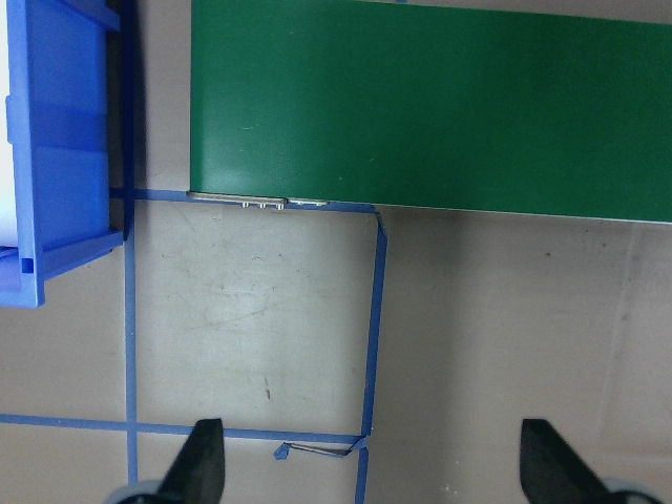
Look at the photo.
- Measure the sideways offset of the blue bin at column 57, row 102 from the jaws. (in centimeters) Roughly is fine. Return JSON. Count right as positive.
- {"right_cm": -22}
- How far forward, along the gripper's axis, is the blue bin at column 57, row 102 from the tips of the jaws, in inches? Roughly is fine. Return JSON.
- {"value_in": 8}
